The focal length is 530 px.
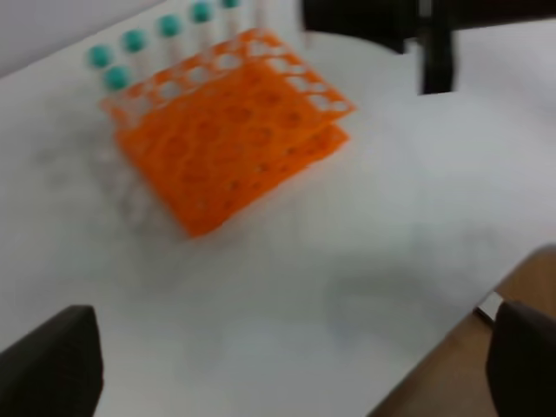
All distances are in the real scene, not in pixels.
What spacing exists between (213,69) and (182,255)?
211 mm

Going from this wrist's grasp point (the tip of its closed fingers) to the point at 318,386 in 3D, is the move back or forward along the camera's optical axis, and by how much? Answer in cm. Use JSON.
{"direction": "back", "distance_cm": 3.2}

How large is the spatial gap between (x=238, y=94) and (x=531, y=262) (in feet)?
1.055

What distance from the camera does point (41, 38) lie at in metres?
0.663

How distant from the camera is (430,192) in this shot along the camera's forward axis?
0.520 meters

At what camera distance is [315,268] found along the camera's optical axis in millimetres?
475

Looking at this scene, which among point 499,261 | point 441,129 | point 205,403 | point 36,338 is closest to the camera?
point 36,338

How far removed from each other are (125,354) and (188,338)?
5.1 cm

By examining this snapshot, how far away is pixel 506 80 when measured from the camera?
61.1cm

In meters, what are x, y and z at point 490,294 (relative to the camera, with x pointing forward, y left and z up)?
(0.458, -0.179, -0.072)

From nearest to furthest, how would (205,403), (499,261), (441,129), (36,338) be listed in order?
(36,338) → (205,403) → (499,261) → (441,129)

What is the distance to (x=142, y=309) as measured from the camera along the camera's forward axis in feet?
1.479

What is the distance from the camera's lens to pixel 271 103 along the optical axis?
52.7 centimetres

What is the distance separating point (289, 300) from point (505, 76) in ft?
1.237

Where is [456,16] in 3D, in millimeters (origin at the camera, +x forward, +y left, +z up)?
(295, -97, 108)

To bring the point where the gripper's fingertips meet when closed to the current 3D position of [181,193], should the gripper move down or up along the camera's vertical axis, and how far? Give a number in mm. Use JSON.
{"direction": "up", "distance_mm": 45}

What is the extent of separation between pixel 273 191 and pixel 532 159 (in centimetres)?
26.6

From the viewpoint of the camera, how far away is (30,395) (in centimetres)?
8.6

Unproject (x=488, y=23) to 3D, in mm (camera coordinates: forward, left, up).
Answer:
(307, -119, 108)

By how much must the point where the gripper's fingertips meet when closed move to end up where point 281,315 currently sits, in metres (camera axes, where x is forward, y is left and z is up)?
(0.326, 0.004, -0.060)

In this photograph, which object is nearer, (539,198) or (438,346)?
(438,346)

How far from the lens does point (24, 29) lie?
2.103ft

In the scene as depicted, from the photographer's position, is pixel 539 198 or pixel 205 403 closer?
pixel 205 403

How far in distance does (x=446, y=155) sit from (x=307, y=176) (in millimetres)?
147

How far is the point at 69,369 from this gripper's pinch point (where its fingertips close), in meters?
0.049

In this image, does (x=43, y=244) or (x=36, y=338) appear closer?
(x=36, y=338)

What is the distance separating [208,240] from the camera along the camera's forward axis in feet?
1.608
